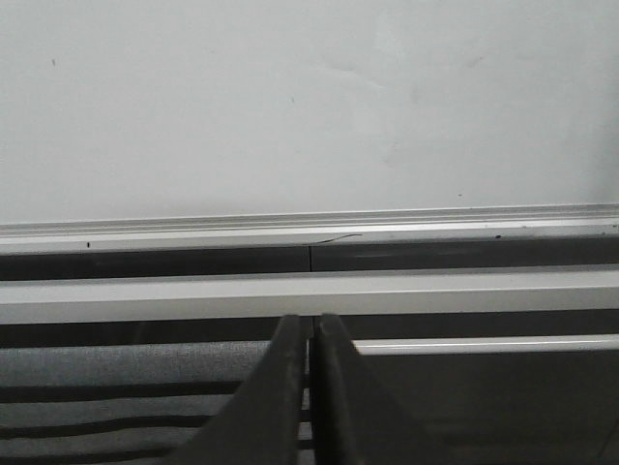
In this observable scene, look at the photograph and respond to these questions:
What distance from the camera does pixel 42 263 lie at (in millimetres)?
268

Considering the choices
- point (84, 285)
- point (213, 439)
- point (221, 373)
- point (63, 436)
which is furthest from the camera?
point (63, 436)

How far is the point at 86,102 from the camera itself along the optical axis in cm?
22.0

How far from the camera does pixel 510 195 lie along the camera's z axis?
0.247 m

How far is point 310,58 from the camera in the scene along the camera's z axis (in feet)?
0.683

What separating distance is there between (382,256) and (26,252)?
0.198 m

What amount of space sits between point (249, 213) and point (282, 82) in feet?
0.244

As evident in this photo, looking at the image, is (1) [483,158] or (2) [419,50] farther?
(1) [483,158]

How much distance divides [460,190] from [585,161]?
6.0 cm

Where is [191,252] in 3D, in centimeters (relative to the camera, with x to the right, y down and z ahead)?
(-6.7, 2.3, 26.5)

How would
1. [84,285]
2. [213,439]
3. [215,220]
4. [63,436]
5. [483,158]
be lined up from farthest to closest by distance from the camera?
[63,436] > [84,285] > [215,220] > [483,158] > [213,439]

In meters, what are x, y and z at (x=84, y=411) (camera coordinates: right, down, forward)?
(-0.165, 0.146, 0.349)

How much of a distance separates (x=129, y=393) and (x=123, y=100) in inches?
8.58

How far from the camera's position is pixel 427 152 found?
23.3 centimetres

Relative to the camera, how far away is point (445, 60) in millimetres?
208

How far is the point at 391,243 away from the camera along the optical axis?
261 millimetres

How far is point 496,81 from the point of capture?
8.38 inches

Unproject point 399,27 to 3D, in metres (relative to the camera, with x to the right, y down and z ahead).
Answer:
(0.038, -0.077, 0.201)

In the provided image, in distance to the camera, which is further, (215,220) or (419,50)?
(215,220)

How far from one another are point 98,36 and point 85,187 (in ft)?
0.261

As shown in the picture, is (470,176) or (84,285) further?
(84,285)

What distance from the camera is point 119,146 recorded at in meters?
0.233

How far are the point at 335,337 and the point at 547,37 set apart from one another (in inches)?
6.62
